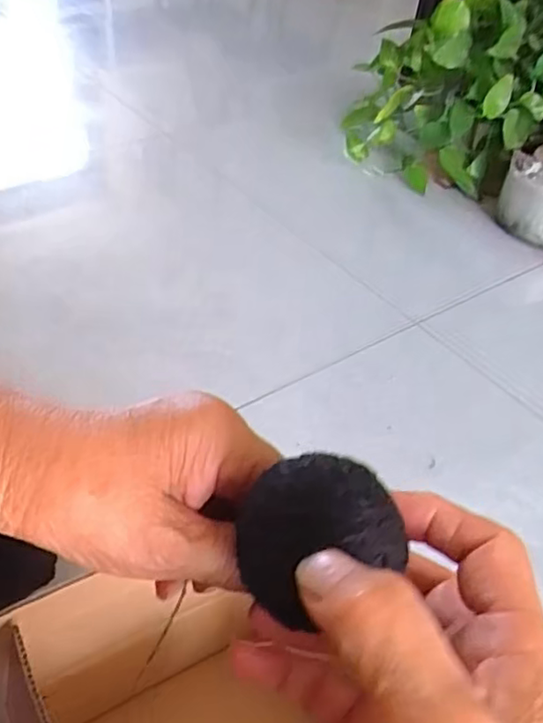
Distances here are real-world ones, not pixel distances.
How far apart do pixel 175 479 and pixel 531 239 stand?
1215 mm

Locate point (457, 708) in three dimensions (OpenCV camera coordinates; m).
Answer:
(0.041, 0.077, 0.141)

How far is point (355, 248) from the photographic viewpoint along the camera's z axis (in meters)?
1.44

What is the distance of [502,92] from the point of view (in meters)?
1.28

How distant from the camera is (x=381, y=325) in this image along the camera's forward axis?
52.00 inches

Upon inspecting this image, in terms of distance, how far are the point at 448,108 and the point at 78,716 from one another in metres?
1.30

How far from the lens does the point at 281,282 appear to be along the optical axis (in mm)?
1412

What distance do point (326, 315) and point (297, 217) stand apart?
0.24 m

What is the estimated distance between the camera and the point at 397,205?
1423 millimetres

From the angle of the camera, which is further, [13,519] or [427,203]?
[427,203]

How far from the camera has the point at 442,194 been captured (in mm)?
1433

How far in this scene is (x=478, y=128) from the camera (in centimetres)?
140.1

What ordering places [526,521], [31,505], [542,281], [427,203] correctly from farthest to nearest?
[427,203], [542,281], [526,521], [31,505]

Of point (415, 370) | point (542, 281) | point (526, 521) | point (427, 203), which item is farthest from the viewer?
point (427, 203)

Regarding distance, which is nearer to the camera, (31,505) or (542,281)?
(31,505)

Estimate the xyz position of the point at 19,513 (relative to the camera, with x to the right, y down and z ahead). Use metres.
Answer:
(-0.083, 0.051, 0.204)

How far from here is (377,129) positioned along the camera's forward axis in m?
1.50

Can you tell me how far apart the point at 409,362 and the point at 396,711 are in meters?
0.96

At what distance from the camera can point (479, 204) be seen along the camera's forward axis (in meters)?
1.41

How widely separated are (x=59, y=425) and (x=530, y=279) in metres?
1.19

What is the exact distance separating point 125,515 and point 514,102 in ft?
4.52

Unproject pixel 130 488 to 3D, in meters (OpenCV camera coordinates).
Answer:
(-0.047, 0.042, 0.207)

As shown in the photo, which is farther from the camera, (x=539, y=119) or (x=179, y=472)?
(x=539, y=119)
